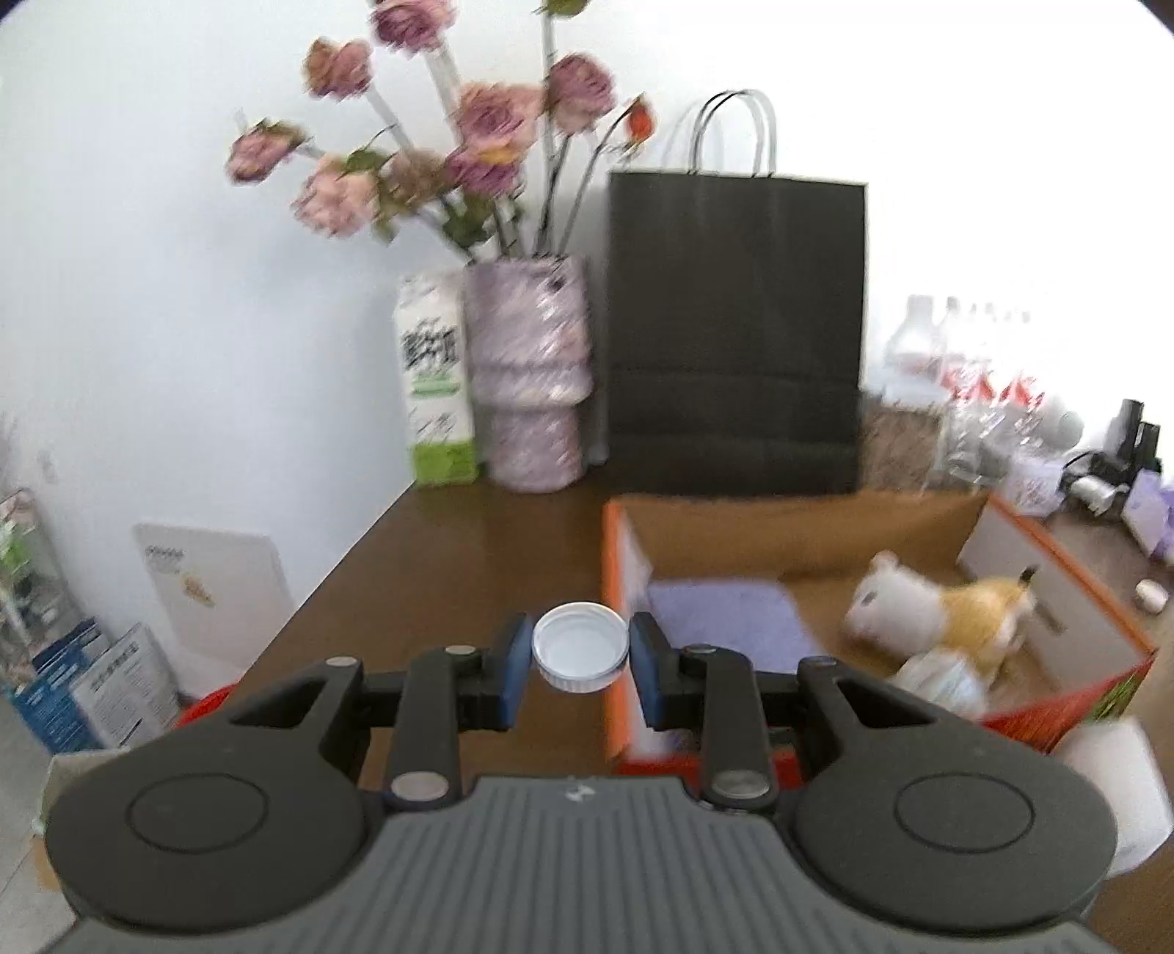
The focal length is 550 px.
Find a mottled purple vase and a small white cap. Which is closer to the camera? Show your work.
Mottled purple vase: at (523, 310), depth: about 49.8 cm
Small white cap: at (580, 641), depth: about 13.7 cm
Depths: 13.7 < 49.8
Closer: small white cap
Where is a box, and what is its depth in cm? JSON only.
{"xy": [430, 332], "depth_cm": 54.6}
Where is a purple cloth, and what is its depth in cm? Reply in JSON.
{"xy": [752, 617], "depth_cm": 31.5}
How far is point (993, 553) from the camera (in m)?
0.355
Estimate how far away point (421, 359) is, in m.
0.555
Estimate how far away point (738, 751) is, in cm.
6.7
